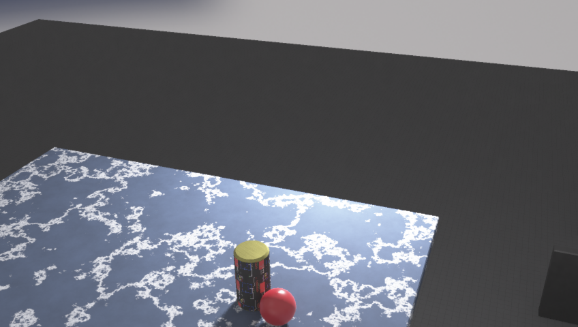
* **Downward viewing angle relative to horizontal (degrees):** 28
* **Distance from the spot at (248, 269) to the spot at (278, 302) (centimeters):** 8
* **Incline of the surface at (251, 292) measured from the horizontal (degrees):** 90
